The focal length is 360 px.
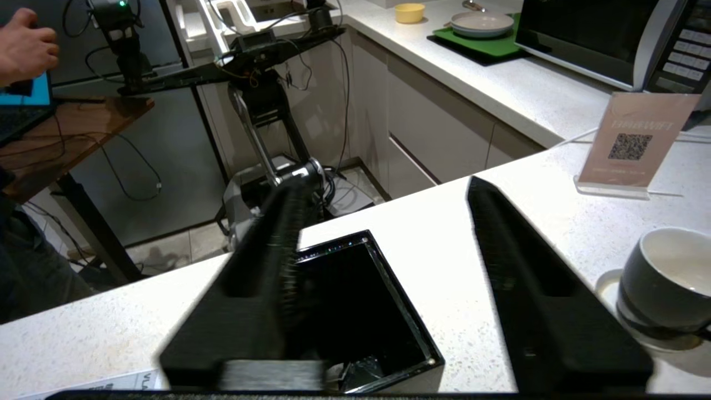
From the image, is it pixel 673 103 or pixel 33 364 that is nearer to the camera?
pixel 33 364

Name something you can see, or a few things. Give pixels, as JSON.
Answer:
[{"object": "open-topped black box", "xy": [355, 311]}]

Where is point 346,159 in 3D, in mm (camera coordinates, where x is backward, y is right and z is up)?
(-1960, -48, 247)

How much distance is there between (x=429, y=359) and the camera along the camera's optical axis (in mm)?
235

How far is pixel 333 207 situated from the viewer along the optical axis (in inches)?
58.35

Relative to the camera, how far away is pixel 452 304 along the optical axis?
432mm

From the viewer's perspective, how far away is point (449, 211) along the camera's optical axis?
0.551 meters

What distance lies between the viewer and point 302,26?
4.440 feet

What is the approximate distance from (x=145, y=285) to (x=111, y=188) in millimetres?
1387

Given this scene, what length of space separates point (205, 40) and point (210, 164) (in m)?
0.579

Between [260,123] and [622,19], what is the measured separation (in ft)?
3.442

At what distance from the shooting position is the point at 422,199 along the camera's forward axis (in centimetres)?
57.7

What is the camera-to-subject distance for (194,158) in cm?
168.3

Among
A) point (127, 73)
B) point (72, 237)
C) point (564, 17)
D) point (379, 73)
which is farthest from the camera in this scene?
point (72, 237)

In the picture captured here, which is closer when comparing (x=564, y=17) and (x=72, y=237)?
(x=564, y=17)

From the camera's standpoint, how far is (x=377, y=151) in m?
1.684

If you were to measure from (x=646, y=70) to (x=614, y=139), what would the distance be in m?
0.311

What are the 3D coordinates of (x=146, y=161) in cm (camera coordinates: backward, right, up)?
(-159.9, -92.5, 19.6)
